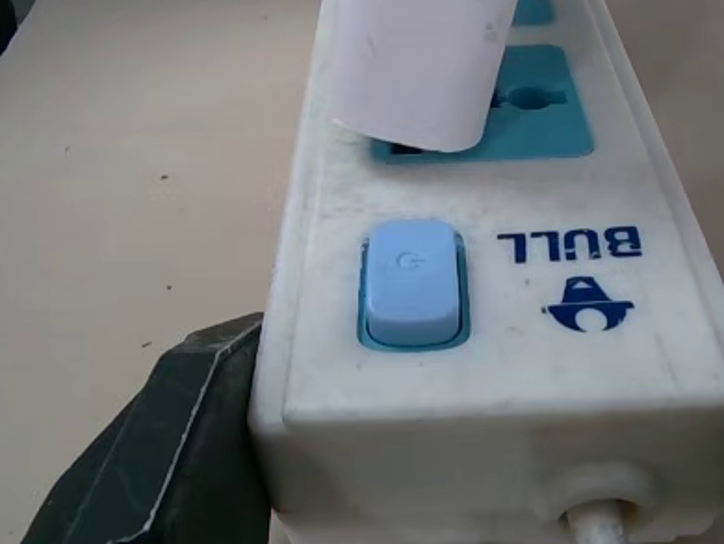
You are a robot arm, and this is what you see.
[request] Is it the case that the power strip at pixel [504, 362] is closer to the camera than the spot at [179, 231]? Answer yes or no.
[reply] yes
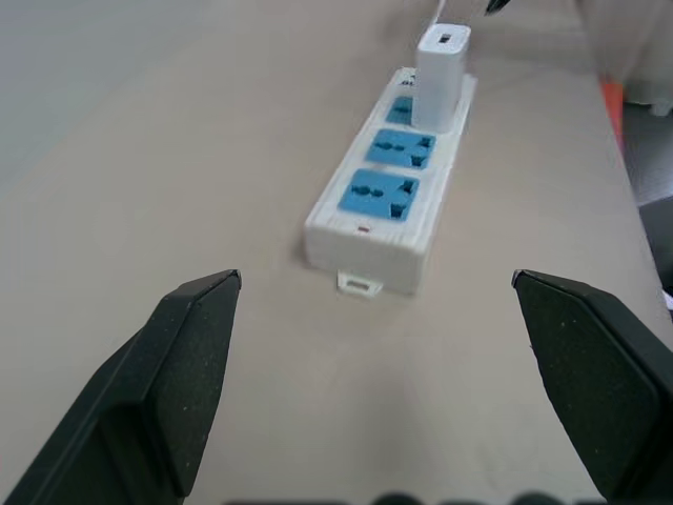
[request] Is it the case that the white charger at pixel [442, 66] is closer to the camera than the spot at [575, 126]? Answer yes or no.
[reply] yes
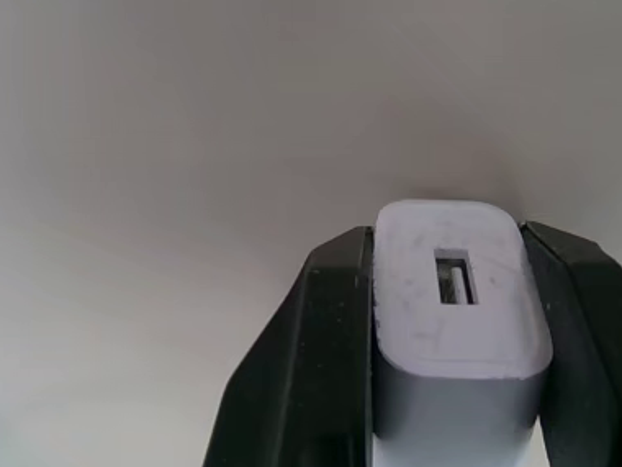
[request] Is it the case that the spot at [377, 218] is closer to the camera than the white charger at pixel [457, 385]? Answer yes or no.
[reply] no
